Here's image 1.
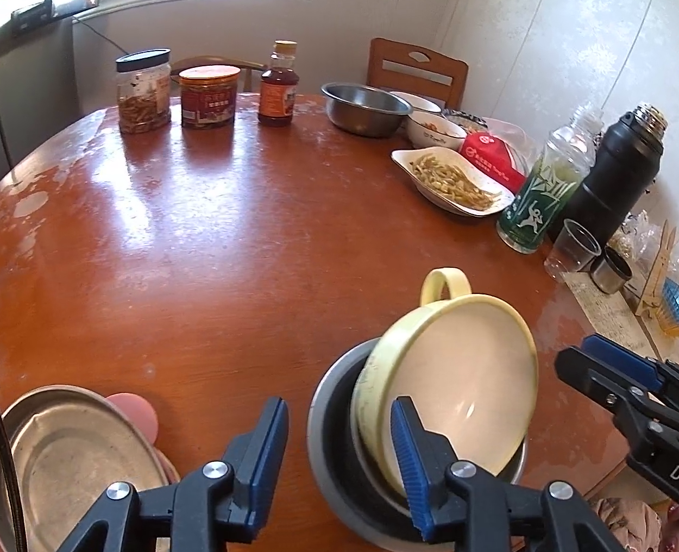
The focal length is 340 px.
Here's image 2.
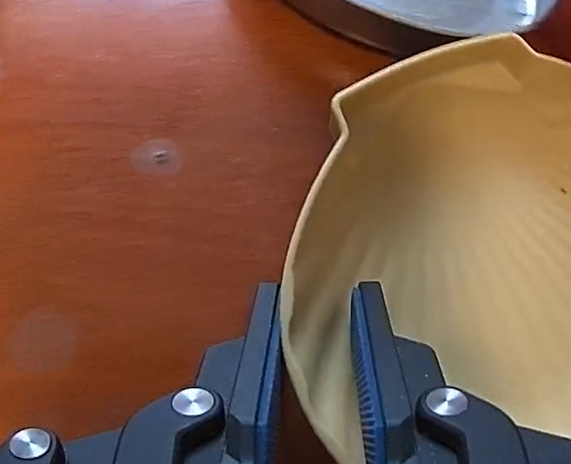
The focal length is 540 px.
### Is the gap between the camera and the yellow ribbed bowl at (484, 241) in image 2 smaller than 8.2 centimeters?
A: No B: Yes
A

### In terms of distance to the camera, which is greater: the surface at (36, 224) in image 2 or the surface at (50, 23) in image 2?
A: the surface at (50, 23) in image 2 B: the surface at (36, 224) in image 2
A

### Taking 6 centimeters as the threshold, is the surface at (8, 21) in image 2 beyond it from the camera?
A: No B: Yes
B

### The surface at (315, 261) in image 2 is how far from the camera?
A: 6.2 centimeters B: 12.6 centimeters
B

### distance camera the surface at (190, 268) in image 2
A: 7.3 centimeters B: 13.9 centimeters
B

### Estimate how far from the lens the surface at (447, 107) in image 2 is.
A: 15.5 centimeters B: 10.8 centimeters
A

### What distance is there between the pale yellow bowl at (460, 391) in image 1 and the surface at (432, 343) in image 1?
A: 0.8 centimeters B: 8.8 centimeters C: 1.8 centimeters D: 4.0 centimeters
D

